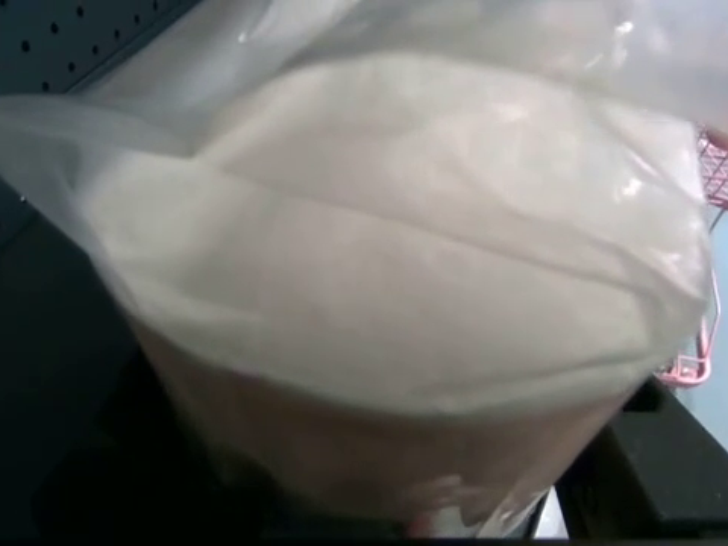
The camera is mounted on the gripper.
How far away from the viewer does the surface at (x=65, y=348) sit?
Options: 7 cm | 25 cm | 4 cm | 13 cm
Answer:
25 cm
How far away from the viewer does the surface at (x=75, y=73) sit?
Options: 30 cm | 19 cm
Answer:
30 cm
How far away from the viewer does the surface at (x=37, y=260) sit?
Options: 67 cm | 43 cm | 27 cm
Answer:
27 cm
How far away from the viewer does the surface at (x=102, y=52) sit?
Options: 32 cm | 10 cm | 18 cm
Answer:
32 cm
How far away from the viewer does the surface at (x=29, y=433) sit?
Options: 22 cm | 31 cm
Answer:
22 cm
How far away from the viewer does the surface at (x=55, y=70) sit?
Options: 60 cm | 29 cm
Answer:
29 cm
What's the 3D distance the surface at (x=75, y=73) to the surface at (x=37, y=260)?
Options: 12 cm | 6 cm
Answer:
12 cm
